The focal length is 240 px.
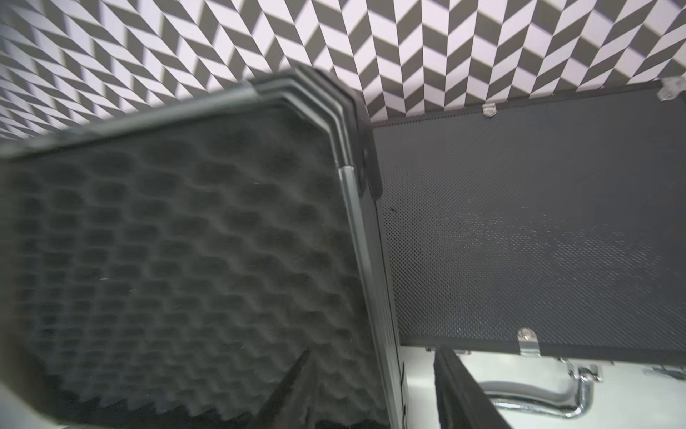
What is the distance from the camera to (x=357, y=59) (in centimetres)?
26.5

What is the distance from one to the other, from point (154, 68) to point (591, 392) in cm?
52.8

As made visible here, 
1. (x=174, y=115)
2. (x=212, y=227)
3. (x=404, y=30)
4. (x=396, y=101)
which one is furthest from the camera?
(x=396, y=101)

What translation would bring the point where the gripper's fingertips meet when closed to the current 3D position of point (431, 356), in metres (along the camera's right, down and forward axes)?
(0.075, 0.065, 0.122)

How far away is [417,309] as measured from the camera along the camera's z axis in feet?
0.609

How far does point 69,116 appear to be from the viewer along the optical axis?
362mm

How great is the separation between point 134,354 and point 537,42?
0.417 meters

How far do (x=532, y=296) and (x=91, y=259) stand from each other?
26.7 cm

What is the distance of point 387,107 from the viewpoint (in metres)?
0.304

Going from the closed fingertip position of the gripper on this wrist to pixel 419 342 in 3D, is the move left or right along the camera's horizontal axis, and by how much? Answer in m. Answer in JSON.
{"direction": "right", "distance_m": 0.052}

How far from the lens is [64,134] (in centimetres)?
8.8

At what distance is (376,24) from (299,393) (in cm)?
28.8

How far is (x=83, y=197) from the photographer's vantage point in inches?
3.90

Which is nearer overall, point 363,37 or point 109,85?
point 363,37

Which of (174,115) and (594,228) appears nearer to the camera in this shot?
(174,115)

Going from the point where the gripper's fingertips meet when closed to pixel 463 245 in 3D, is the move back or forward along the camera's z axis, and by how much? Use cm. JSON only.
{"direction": "forward", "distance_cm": 10.8}

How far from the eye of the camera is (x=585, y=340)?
0.510 feet

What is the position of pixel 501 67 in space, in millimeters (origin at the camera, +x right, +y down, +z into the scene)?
(168, -155, 263)

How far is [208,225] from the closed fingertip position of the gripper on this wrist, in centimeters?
7.7

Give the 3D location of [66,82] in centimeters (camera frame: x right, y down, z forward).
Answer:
(-36.6, -16.7, 31.3)

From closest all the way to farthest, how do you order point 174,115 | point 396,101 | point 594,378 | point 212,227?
1. point 174,115
2. point 212,227
3. point 594,378
4. point 396,101

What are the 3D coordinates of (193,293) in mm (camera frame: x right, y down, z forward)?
(-78, 35, 122)

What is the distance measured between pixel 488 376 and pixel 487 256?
9.8 cm

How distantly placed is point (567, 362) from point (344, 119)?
0.251 metres

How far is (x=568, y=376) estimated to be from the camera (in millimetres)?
194

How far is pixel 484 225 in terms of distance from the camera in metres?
0.207

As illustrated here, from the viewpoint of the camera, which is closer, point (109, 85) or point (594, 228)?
point (594, 228)
